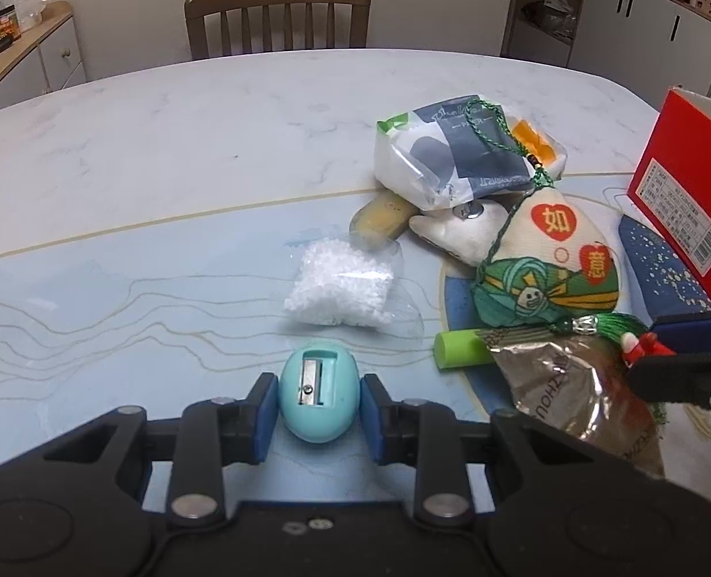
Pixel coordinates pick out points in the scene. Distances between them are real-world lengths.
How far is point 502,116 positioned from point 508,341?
0.473 feet

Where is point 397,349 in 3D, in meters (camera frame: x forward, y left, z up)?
(0.200, -0.020, -0.028)

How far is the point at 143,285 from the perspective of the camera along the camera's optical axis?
0.693 feet

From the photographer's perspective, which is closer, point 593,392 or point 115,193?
point 593,392

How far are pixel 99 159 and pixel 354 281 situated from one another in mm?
248

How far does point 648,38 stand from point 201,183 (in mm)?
2430

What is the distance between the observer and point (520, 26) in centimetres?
247.5

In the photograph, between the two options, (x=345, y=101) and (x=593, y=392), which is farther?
(x=345, y=101)

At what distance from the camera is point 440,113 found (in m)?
0.241

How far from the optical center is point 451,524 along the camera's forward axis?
5.5 cm

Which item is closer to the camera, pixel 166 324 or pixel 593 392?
pixel 593 392

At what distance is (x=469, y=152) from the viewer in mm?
236

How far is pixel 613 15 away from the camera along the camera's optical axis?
5.568 feet

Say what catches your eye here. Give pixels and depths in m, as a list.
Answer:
- teal egg-shaped sharpener (318,394): 0.151 m
- foil packet (575,397): 0.149 m
- tabletop (159,151): 0.301 m

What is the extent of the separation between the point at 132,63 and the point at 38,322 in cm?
103.2

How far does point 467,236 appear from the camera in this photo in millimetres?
227

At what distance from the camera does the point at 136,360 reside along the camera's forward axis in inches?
7.15

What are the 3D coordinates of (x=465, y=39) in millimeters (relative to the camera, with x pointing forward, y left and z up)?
(1170, -366, 788)
